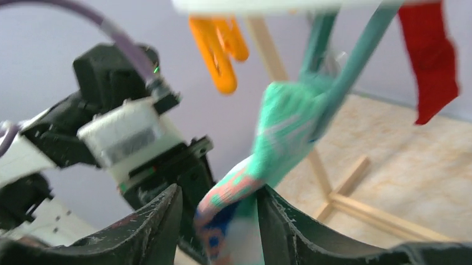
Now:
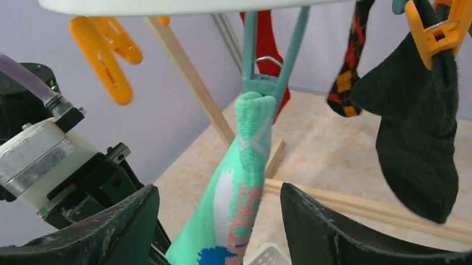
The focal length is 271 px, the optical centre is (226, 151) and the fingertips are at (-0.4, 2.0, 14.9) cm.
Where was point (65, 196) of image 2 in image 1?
[144, 178]
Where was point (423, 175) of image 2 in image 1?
out of view
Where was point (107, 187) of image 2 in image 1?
[184, 179]
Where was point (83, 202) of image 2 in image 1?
[159, 188]
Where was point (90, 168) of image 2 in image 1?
[172, 155]
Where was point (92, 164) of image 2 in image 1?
[175, 152]
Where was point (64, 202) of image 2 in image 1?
[142, 183]
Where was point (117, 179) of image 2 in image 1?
[195, 172]
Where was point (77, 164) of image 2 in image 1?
[161, 149]
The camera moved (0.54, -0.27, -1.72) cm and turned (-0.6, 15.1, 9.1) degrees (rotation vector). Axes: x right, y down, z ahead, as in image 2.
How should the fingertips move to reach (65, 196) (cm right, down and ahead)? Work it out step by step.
In image 1: (144, 178)
Lens distortion: small
With the camera's turn undone = (144, 178) rotated by (0.6, -15.1, -9.1) degrees = (64, 199)
Parallax in y = 199 - 196 = 3 px, too small to triangulate
Estimated depth ≈ 19.4 cm
Right of the camera ≈ -11.7 cm
Down from the camera ≈ 3.3 cm
From the fingertips = (right, down, depth) - fingertips = (-11.7, 3.3, 19.4) - (-0.4, 2.0, 14.9) = (-11.3, 1.3, 4.5) cm
Would the fingertips close on that exact spot? no
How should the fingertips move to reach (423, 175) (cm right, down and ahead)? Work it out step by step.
In image 1: out of view, so can't triangulate
Estimated depth ≈ 22.8 cm
Right of the camera ≈ 16.8 cm
Down from the camera ≈ 2.0 cm
From the fingertips = (right, down, depth) - fingertips = (16.8, 2.0, 22.8) - (-0.4, 2.0, 14.9) = (17.2, 0.0, 7.9) cm
Would the fingertips close on that exact spot? no
